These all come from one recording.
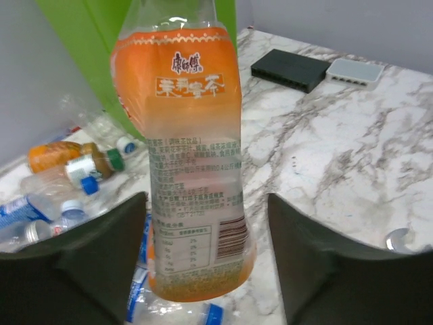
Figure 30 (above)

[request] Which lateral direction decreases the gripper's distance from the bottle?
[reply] left
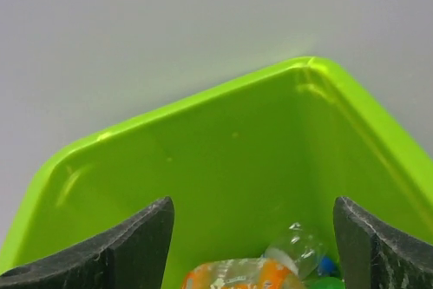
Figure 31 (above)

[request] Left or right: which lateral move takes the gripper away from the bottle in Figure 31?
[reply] left
